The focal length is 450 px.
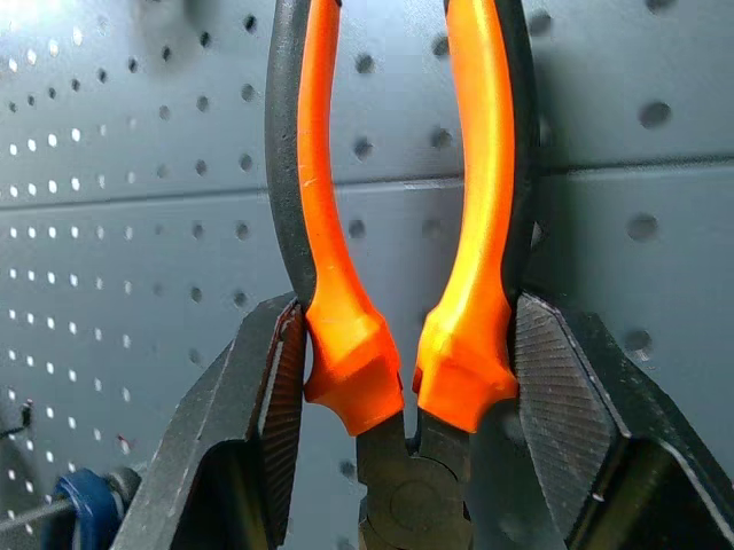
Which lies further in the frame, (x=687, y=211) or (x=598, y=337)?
(x=687, y=211)

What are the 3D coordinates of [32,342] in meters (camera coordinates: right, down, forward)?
(-0.183, 0.038, 0.248)

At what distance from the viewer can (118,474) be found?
17.3 cm

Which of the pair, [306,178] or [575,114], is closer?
[306,178]

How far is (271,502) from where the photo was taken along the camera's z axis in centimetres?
6.7

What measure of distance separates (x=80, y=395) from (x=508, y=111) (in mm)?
237

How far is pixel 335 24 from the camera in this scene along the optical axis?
0.268 ft

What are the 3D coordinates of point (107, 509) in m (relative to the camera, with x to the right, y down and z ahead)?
(-0.095, 0.088, 0.165)

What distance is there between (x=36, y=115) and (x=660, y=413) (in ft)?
0.99

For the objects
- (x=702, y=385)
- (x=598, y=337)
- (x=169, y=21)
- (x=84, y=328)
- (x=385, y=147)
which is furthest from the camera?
(x=84, y=328)

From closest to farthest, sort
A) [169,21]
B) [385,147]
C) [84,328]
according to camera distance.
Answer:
[385,147], [169,21], [84,328]

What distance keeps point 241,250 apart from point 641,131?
0.416ft

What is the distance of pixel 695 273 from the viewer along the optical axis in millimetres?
97

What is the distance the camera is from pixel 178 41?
181 millimetres

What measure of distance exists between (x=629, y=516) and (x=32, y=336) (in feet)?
0.95

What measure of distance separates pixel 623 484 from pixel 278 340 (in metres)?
0.05

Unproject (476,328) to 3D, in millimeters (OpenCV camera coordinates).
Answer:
(21, 10, 82)

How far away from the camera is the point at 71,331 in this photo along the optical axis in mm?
227

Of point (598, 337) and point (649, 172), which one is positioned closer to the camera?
point (598, 337)

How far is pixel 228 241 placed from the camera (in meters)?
0.17

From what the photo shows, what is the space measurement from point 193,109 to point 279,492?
0.513 ft

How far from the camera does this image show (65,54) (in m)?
0.23

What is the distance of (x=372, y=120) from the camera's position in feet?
0.45
